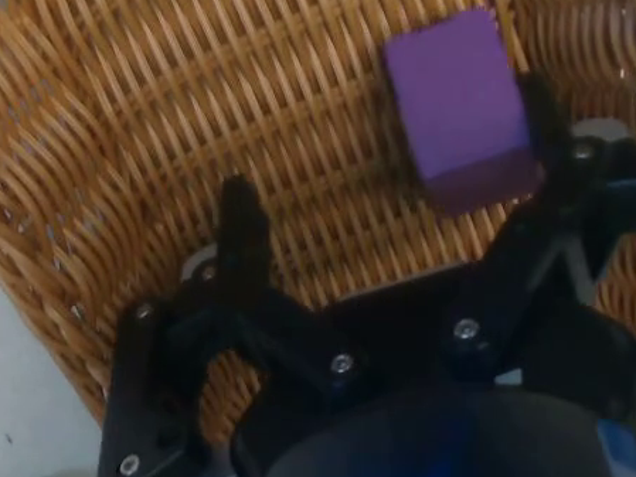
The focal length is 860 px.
| estimated width of the purple block at [461, 109] | 31 millimetres |
| the purple block at [461, 109] estimated length | 52 millimetres |
| the purple block at [461, 109] camera depth | 231 millimetres |
